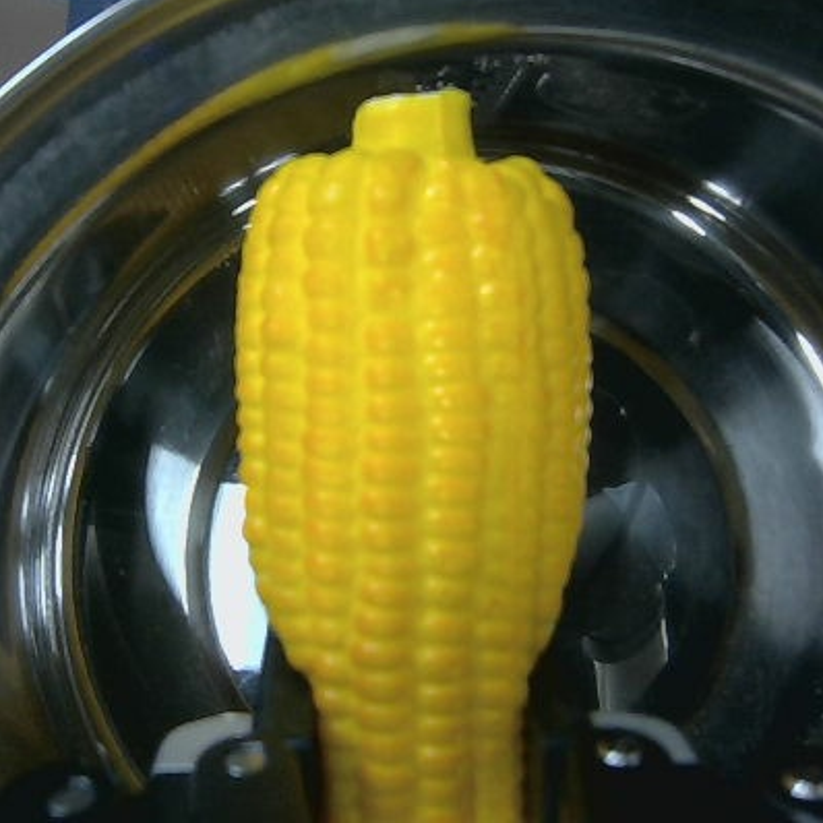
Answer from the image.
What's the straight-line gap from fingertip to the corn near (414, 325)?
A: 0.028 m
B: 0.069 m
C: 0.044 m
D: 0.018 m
B
